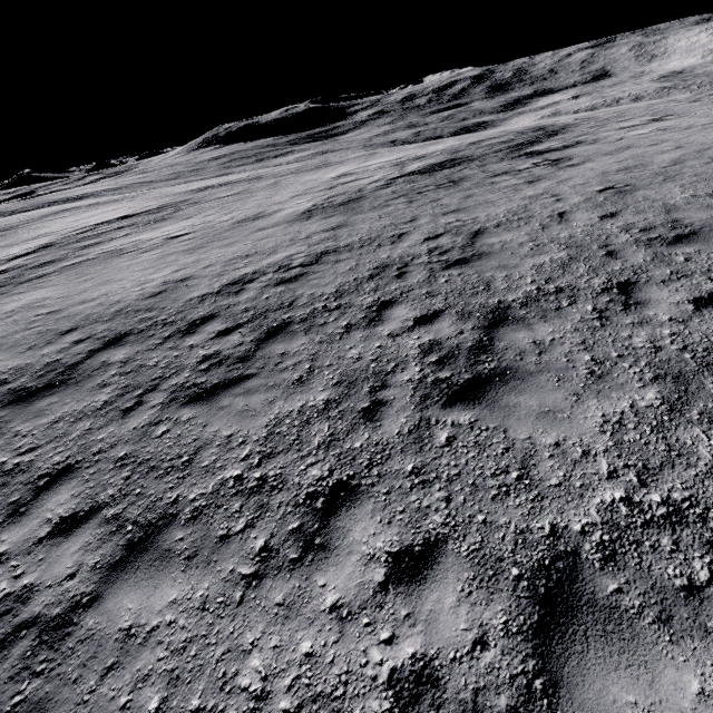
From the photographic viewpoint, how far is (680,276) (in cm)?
593

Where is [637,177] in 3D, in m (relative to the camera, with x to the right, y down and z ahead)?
(8.27, -5.26, 10.48)

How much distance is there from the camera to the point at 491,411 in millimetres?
4449

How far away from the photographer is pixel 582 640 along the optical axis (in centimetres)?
262

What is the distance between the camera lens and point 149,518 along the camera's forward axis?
4168 mm

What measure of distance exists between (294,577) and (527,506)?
232 cm

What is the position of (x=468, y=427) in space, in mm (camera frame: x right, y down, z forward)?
(1359, 859, 4328)

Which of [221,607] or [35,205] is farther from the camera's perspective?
[35,205]

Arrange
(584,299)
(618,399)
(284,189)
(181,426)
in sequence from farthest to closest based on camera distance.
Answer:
(284,189)
(584,299)
(181,426)
(618,399)

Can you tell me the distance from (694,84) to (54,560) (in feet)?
397

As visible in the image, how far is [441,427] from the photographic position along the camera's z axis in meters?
4.41

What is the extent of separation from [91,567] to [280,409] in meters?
2.67

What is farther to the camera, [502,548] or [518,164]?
[518,164]

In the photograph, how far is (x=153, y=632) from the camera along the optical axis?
321 centimetres

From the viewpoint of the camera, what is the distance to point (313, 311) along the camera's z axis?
745cm

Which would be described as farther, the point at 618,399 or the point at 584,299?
the point at 584,299

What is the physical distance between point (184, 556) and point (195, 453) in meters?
1.42

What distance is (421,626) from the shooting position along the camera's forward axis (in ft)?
9.39

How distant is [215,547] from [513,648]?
9.37 feet

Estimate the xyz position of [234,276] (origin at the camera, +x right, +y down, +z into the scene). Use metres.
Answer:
(-3.45, -2.25, 10.07)

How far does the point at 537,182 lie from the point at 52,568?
15.1 meters

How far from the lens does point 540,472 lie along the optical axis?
3.70 meters

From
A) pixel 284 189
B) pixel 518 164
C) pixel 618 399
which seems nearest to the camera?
pixel 618 399
